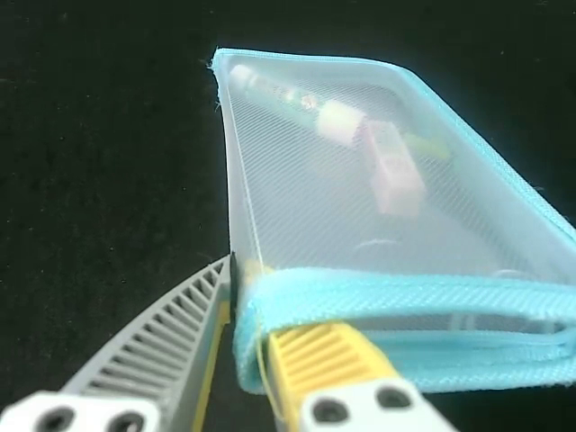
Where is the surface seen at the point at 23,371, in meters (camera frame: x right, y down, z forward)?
(-0.138, 0.087, 0.222)

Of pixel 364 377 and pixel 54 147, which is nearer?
pixel 364 377

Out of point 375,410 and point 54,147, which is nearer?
point 375,410

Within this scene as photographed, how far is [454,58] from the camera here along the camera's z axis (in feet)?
0.968

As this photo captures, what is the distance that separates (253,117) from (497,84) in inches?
7.01

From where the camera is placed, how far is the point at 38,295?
0.236 meters

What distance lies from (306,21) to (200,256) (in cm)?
19.2

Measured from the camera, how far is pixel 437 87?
0.287 metres

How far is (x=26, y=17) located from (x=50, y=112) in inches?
3.62

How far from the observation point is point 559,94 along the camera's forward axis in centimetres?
28.5

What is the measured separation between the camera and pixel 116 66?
0.292 m

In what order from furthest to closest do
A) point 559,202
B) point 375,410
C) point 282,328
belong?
point 559,202 > point 282,328 > point 375,410

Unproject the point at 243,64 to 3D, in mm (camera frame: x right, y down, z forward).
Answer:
(-24, -102, 286)

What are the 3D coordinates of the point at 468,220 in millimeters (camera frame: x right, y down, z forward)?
(89, 4, 191)

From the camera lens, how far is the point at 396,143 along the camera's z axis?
22.8 cm

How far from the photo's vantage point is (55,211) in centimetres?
25.4

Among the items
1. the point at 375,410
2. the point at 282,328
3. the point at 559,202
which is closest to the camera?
the point at 375,410

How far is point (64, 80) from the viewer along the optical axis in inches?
11.33

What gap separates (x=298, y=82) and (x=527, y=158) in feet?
0.517

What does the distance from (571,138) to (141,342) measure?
30.1cm

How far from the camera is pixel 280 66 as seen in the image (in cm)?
27.1

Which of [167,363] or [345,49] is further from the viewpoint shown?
[345,49]
